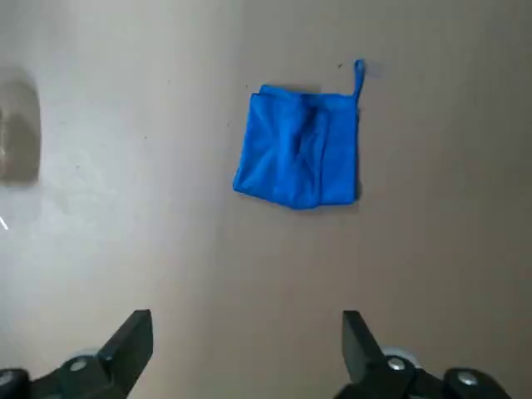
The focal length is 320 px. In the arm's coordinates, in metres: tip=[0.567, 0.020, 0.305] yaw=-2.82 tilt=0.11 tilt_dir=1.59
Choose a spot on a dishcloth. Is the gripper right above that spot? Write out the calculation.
Dishcloth: at (299, 145)
Where the gripper would land: (268, 194)
Error right in the picture: about 0.041 m
Error up in the picture: about 0.065 m
Picture right, in the arm's axes = (cos(yaw), sin(yaw)) = (cos(-2.82), sin(-2.82)) = (-0.949, -0.316)
Picture up, in the arm's axes = (-sin(yaw), cos(yaw)) = (0.316, -0.949)
Move = error right * picture right + error up * picture up = 0.041 * (-0.949, -0.316) + 0.065 * (0.316, -0.949) = (-0.018, -0.075) m
Goal = tip + move = (0.567, 0.020) + (-0.018, -0.075) = (0.549, -0.055) m
Length of the move = sqrt((-0.018)^2 + (-0.075)^2) = 0.077 m
Lined up (within 0.02 m)? 0.077 >= 0.02, so no
